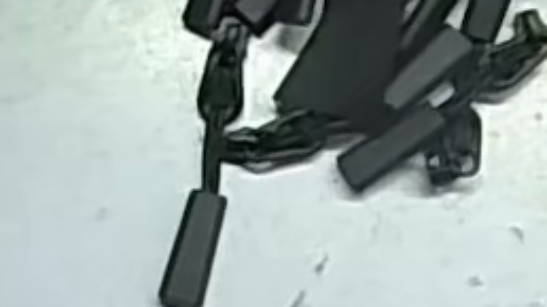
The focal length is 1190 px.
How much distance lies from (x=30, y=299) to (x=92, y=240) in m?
0.018

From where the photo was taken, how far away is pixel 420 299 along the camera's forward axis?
9.81 inches

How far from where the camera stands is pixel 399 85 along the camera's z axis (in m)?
0.250

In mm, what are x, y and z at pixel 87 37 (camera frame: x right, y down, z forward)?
(-41, -26, 265)

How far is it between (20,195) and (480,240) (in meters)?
0.099

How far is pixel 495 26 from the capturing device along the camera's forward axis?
0.842ft

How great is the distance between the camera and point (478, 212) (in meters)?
0.253

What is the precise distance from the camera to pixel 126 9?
0.875 feet

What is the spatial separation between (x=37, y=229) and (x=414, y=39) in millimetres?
90

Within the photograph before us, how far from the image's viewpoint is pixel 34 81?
264mm

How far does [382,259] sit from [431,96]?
3.6 centimetres

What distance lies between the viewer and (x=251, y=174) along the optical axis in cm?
25.7

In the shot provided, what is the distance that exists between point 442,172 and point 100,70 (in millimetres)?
78

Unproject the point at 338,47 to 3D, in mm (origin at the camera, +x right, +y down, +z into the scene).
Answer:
(14, -23, 256)

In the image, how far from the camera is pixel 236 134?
0.832 ft

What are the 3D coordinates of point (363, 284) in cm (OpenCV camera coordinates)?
(1.9, 2.8, 25.0)

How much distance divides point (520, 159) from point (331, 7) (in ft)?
0.174

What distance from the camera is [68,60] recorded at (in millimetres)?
265
